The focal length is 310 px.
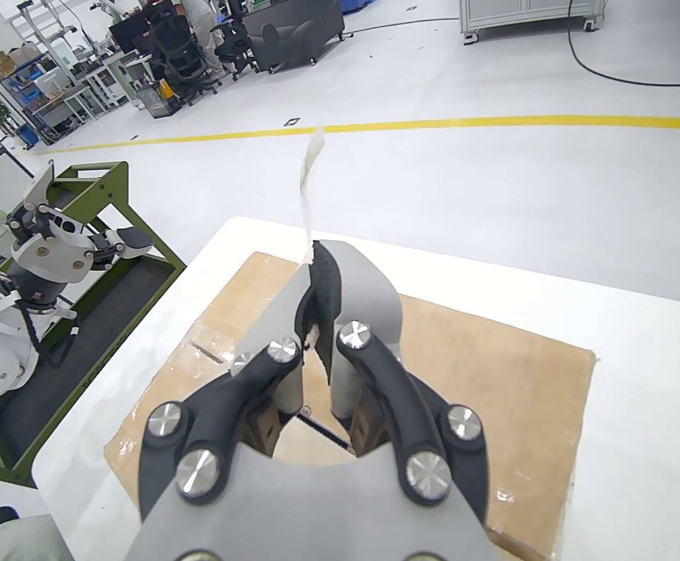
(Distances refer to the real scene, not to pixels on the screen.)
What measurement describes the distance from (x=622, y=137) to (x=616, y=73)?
2.263 feet

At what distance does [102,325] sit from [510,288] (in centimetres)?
102.4

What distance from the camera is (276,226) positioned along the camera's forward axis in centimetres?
61.9

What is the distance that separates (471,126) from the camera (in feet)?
5.58

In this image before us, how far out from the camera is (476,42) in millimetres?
2403

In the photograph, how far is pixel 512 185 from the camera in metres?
1.34

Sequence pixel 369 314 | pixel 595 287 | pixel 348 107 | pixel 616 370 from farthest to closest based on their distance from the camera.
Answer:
pixel 348 107 > pixel 595 287 > pixel 616 370 > pixel 369 314

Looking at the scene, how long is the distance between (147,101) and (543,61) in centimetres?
441.4

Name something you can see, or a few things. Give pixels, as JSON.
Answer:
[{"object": "thin tape strip", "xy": [312, 155]}]

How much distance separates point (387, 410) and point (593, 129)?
194.0 cm

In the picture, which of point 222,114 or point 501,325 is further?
point 222,114

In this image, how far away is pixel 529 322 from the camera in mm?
371

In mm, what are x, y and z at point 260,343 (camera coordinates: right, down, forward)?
(-24, 18, 89)

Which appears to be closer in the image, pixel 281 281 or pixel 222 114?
pixel 281 281

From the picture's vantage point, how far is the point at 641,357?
1.035ft

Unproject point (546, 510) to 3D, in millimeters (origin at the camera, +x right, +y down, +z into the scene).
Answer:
(106, 119, 157)

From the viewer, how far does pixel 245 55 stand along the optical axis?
374.8cm

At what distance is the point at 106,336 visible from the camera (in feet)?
2.67
